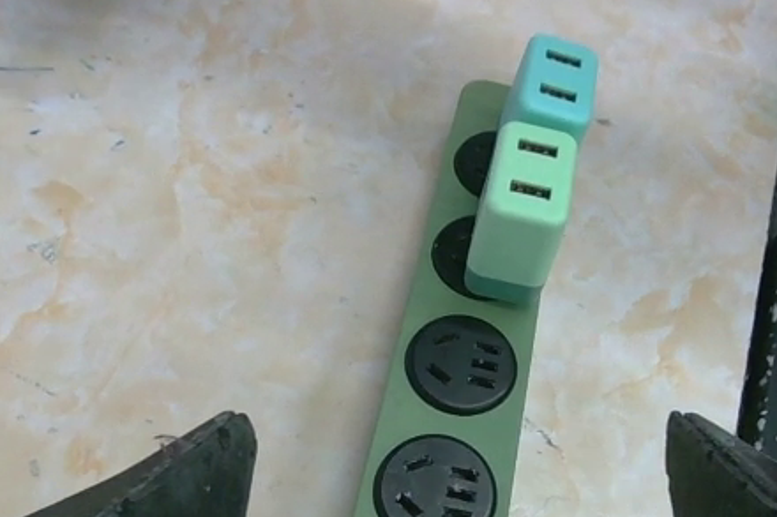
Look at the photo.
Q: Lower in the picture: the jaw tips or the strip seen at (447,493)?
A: The strip seen at (447,493).
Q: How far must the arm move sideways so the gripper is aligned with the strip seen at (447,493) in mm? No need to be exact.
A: 3 mm left.
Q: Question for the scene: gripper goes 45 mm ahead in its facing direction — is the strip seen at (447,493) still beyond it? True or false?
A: False.
